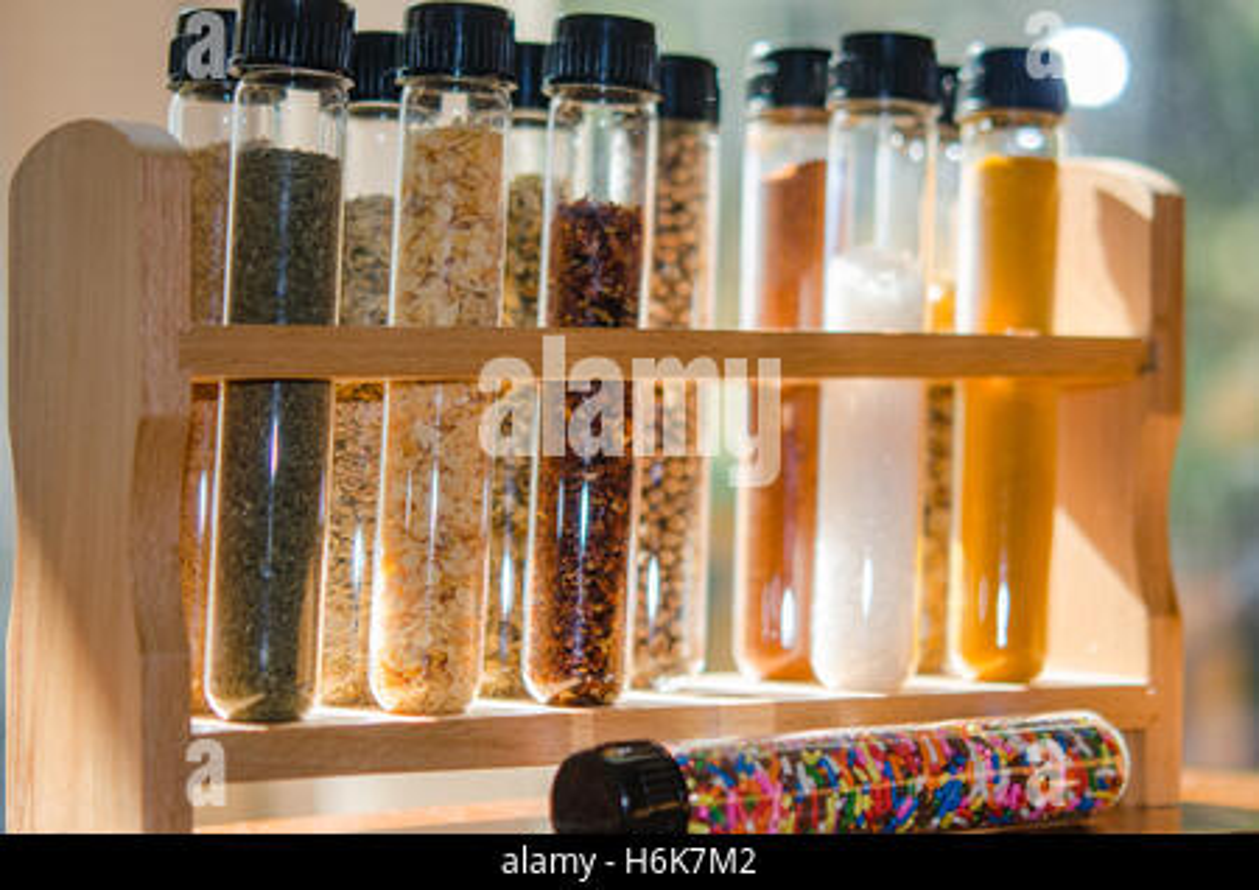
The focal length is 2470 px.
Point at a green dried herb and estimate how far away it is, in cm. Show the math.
Position in the image: (275, 443)
Edges: (258, 717), (286, 152)
Apparent size = √((286 − 258)² + (717 − 152)²) = 566 px
Physical size ≈ 11.5 cm
Distance = focal length × physical size / apparent size = 2470 × 11.5 / 566 = 50.2 cm
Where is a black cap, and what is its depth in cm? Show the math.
Position in the image: (619, 790)
Edges: (552, 793), (684, 790)
Apparent size = √((684 − 552)² + (793 − 790)²) = 132 px
Physical size ≈ 2.5 cm
Distance = focal length × physical size / apparent size = 2470 × 2.5 / 132 = 46.8 cm
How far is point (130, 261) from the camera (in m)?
0.471
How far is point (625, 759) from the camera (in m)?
0.475
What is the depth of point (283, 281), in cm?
50.3
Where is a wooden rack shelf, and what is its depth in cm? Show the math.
Position in the image: (650, 345)
Edges: (180, 354), (1145, 354)
Apparent size = 1145 − 180 = 965 px
Physical size ≈ 20.2 cm
Distance = focal length × physical size / apparent size = 2470 × 20.2 / 965 = 51.7 cm
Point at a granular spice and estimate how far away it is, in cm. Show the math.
Position in the image: (440, 429)
Edges: (423, 709), (457, 127)
Apparent size = √((457 − 423)² + (709 − 127)²) = 583 px
Physical size ≈ 12.1 cm
Distance = focal length × physical size / apparent size = 2470 × 12.1 / 583 = 51.3 cm
